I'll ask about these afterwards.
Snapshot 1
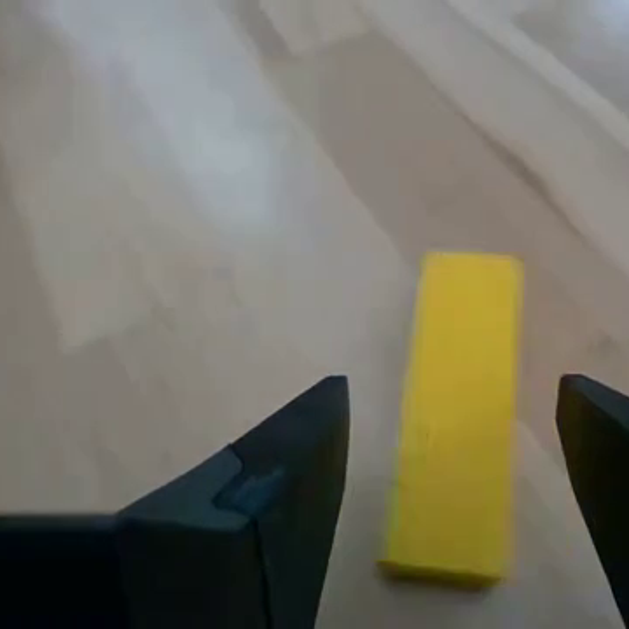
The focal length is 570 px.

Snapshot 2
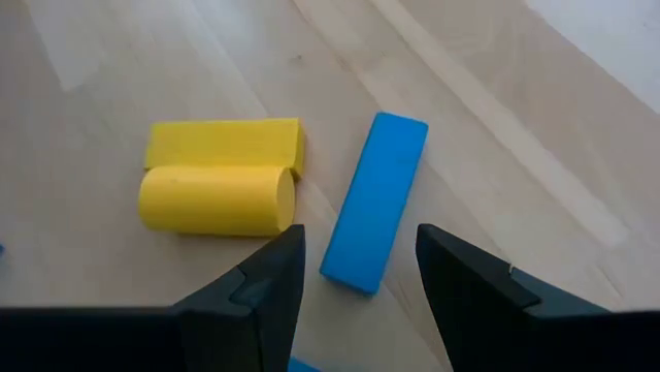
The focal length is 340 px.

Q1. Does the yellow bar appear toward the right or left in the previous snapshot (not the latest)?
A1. right

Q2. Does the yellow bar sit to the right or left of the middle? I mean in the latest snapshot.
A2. left

